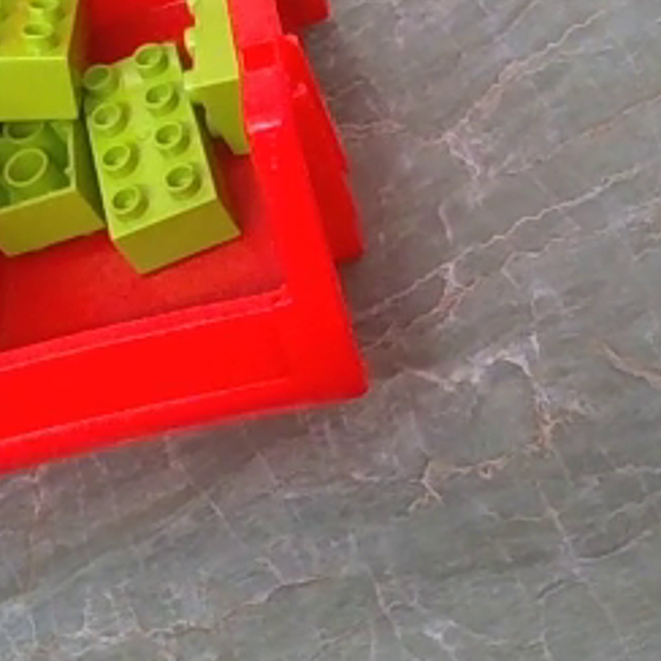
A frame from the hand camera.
With the gripper camera fixed, should the lime green brick near (166,215) be shifted right or left to centre it horizontally? Answer in JSON.
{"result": "right"}
At a 1.6 cm opening, is the lime green brick near (166,215) too wide for the gripper fingers? Answer in JSON.
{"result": true}
